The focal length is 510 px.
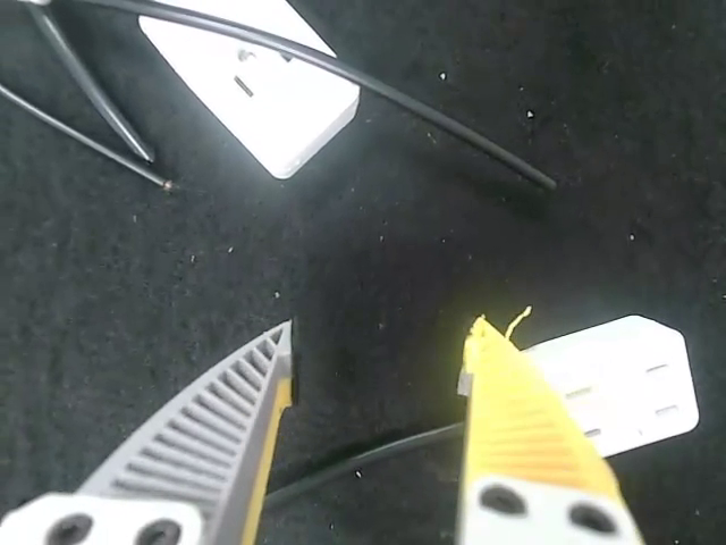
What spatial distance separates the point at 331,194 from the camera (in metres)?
0.141

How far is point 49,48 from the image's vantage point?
13.0 cm

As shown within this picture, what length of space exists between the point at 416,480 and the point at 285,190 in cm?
9.1

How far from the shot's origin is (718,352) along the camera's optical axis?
156 millimetres

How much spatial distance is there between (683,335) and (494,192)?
0.073m

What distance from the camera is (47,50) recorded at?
0.428 feet

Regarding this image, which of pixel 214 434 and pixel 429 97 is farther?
pixel 429 97

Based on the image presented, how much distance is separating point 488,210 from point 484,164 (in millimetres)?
13

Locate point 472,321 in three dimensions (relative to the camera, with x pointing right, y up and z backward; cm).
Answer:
(3.5, -1.6, -14.7)

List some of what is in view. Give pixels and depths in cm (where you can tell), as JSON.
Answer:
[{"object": "dark lead", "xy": [363, 460], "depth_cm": 14.7}, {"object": "long black wire", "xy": [450, 123]}]

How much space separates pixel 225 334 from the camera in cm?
14.1

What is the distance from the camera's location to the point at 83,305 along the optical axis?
0.137 metres

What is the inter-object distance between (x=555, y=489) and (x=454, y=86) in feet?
0.348

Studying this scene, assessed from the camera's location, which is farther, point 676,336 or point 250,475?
point 676,336

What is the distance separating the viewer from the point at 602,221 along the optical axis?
0.149 meters

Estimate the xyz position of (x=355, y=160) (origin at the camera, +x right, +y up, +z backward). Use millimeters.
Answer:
(2, 29, -141)

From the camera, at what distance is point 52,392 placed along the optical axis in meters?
0.137
